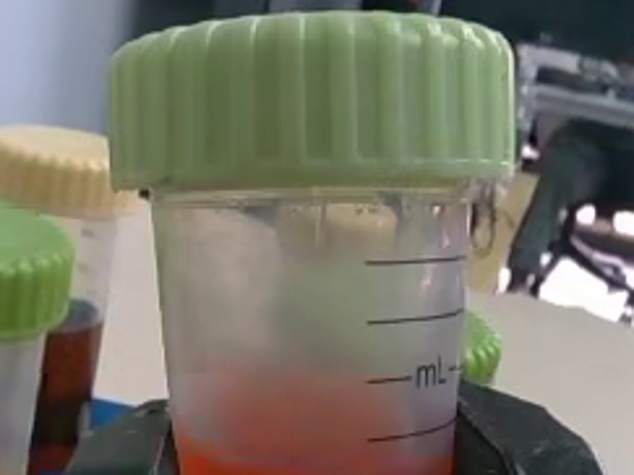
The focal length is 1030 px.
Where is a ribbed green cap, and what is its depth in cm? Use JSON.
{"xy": [267, 97], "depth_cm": 7.4}
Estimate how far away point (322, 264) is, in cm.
7.8
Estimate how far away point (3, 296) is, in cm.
14.9
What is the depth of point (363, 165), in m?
0.07
